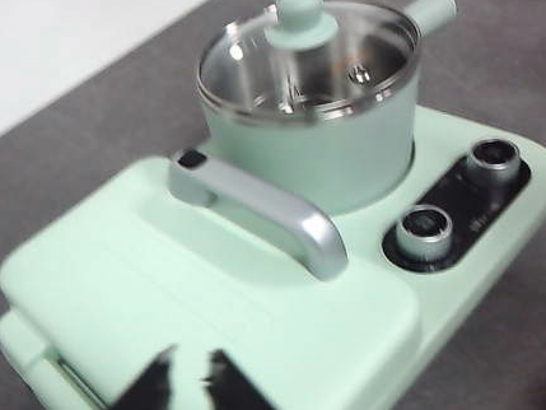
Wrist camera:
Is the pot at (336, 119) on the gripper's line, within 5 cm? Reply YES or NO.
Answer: NO.
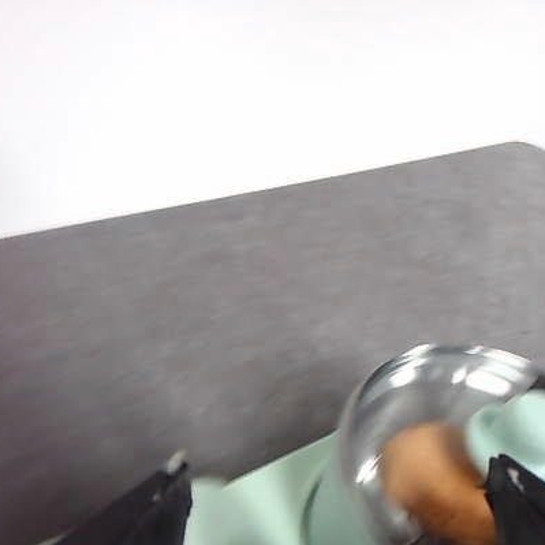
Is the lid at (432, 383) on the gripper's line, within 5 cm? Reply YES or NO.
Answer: NO.
